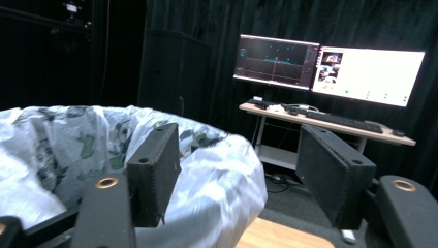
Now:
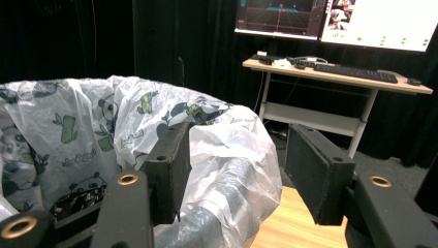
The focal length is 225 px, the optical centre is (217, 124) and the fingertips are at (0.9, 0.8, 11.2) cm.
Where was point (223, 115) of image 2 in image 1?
[222, 141]
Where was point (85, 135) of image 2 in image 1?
[99, 154]
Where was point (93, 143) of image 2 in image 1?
[105, 161]
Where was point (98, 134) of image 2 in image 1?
[111, 154]
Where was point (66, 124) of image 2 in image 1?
[87, 142]
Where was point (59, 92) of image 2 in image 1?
[85, 115]
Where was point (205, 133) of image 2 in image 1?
[207, 154]
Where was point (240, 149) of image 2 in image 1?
[235, 165]
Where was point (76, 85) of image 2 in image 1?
[100, 110]
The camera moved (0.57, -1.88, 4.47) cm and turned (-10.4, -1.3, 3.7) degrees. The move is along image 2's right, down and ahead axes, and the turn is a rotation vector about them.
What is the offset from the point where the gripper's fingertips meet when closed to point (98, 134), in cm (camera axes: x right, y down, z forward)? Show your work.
Match in image 1: (111, 154)
Lens distortion: small
With the camera's turn undone = (111, 154) rotated by (10.4, 1.3, -3.7) degrees = (119, 119)
Disparity in x = 119 - 98 = 21 px
Pixels from centre = 119 - 217 = -98 px
Depth = (focal length * move right - pixels from centre * move ahead) / disparity = (225 * 0.57 - (-98) * 4.47) / 21 = (128.25 - (-438.06)) / 21 = 566.31 / 21 = 27.0 cm
Right of the camera = (x - centre x) * depth / focal length = (98 - 217) * 27.0 / 225 = -14.3 cm
Down from the camera = (y - centre y) * depth / focal length = (134 - 124) * 27.0 / 225 = 1.2 cm
From the fingertips = (right, down, depth) - fingertips = (-14.3, 1.2, 27.0) - (0.9, 0.8, 11.2) = (-15.2, 0.4, 15.8) cm
Between the fingers? no
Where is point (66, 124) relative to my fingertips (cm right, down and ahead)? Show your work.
Match in image 1: (87, 142)
Lens distortion: small
With the camera's turn undone = (87, 142) rotated by (10.4, 1.3, -3.7) degrees = (94, 109)
Disparity in x = 94 - 66 = 28 px
Pixels from centre = 94 - 217 = -123 px
Depth = (focal length * move right - pixels from centre * move ahead) / disparity = (225 * 0.57 - (-123) * 4.47) / 28 = (128.25 - (-549.81)) / 28 = 678.06 / 28 = 24.2 cm
Right of the camera ~ -16.5 cm
Down from the camera ~ 0.0 cm
From the fingertips = (right, down, depth) - fingertips = (-16.5, 0.0, 24.2) - (0.9, 0.8, 11.2) = (-17.4, -0.8, 13.0) cm
Between the fingers? no
